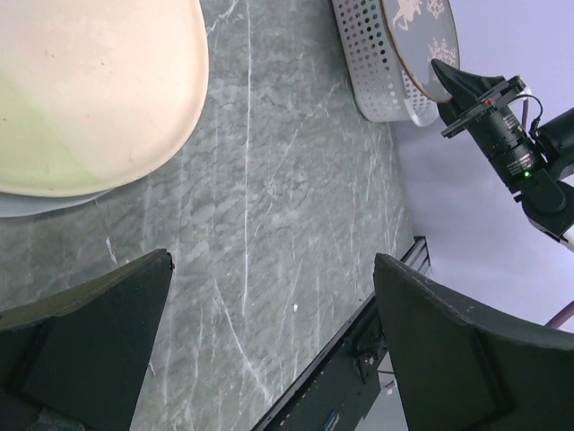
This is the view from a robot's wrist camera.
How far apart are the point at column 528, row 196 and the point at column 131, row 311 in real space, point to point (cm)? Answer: 49.2 cm
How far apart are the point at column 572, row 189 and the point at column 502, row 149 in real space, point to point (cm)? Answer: 9.2 cm
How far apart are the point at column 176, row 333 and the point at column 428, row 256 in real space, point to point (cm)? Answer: 65.5 cm
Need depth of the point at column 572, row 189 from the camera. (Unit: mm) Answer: 419 mm
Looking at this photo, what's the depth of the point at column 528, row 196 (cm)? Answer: 44.3 cm
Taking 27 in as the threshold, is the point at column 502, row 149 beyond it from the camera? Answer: no
